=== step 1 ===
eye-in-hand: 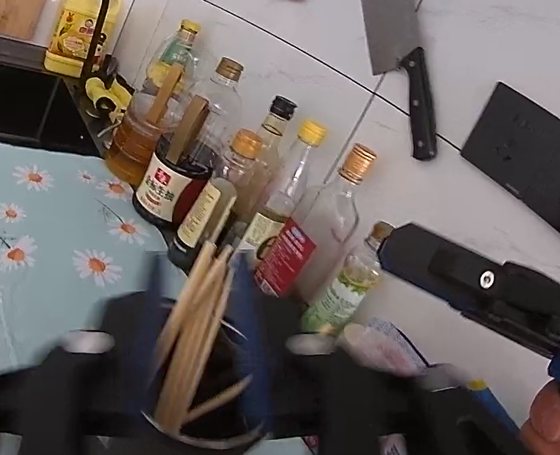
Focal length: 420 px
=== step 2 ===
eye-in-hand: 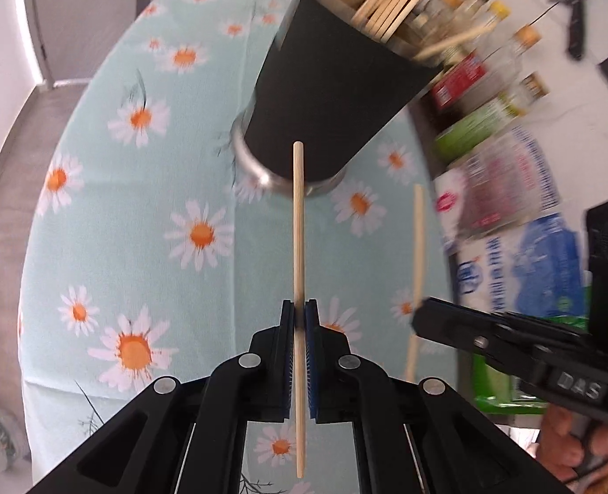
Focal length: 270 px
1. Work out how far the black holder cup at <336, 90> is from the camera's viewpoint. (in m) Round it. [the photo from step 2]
0.14 metres from the camera.
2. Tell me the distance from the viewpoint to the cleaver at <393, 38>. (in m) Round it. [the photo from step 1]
The camera is 0.46 metres from the cleaver at <393, 38>.
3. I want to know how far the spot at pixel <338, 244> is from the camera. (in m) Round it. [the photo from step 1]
The spot at pixel <338, 244> sits about 0.49 metres away.
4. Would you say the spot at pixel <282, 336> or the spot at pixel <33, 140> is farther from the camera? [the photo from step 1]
The spot at pixel <33, 140>.
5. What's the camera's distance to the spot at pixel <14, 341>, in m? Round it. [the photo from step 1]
0.32 metres.
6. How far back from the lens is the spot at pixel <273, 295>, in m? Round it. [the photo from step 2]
The spot at pixel <273, 295> sits about 0.21 metres away.
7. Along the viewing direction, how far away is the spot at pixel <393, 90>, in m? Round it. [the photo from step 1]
Roughly 0.48 metres.
